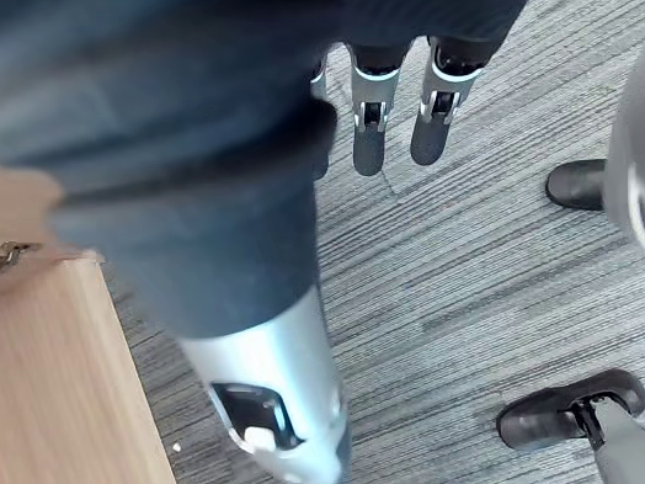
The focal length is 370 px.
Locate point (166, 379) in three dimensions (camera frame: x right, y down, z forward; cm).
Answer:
(-30.0, 26.5, 70.9)

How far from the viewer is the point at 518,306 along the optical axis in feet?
1.782

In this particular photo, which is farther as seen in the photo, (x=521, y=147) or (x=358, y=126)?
(x=521, y=147)

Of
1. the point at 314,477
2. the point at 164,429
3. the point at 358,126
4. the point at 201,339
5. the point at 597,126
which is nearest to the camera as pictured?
the point at 201,339

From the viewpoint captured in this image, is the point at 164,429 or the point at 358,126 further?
the point at 164,429

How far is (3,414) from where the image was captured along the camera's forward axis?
0.720 m

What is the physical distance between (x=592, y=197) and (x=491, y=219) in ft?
0.408

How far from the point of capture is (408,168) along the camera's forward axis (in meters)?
0.604

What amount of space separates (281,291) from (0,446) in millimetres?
998

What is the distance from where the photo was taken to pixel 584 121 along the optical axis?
0.536 meters

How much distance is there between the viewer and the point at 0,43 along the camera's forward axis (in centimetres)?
3.6

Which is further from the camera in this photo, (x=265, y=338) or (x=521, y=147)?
(x=521, y=147)

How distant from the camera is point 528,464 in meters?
0.525

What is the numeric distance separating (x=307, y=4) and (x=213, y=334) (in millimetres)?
46

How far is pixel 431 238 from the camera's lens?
58.5cm

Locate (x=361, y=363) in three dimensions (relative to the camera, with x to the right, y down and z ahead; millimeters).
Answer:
(62, 198, 603)

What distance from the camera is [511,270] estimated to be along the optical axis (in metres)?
0.549

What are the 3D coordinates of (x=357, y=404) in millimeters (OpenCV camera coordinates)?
(56, 265, 600)

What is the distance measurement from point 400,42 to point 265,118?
1.40 inches

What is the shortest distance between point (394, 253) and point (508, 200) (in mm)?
184

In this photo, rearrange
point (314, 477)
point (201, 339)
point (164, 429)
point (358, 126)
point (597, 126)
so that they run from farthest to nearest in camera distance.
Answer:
1. point (164, 429)
2. point (597, 126)
3. point (358, 126)
4. point (314, 477)
5. point (201, 339)

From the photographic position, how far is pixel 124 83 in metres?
0.038

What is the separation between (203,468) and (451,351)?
19.49 inches
